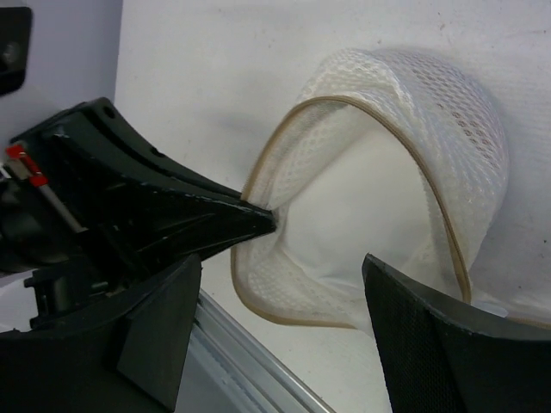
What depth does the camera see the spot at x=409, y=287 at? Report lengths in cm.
The spot at x=409, y=287 sits about 10.1 cm away.
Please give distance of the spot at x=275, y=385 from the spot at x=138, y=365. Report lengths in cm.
I get 29.2 cm.
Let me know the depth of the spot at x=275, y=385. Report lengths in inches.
The camera is 13.4 in from the spot at x=275, y=385.
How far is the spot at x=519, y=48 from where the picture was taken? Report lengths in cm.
It's roughly 18.8 cm from the lens.
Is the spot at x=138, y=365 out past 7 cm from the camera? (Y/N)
Y
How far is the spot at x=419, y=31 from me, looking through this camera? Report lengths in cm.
Approximately 22.5 cm.
